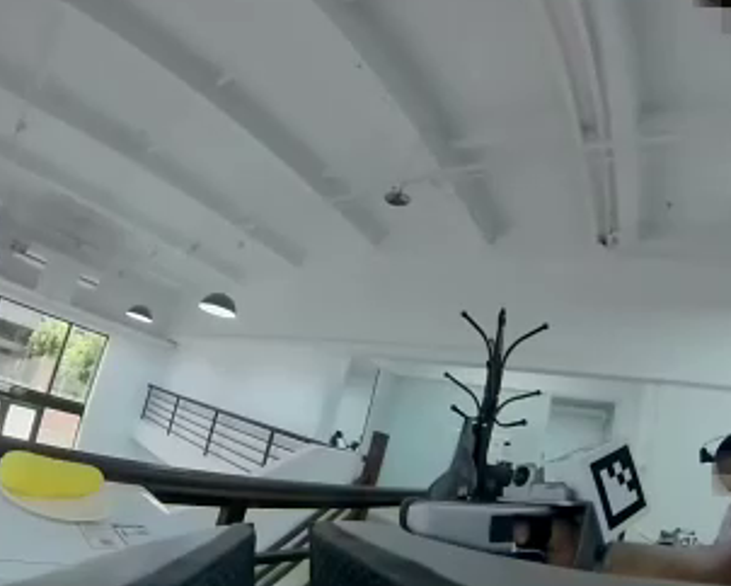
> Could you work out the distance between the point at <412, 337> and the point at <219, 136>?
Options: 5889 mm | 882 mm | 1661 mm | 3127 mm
3127 mm
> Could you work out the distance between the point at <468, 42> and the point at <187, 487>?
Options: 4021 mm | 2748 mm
2748 mm
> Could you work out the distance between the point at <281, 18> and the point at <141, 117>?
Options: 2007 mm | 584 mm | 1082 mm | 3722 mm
2007 mm
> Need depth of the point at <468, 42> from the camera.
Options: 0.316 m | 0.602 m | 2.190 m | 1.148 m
2.190 m
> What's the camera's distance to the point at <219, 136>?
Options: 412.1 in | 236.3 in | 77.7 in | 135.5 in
135.5 in
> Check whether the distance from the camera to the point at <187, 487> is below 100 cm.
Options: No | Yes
Yes
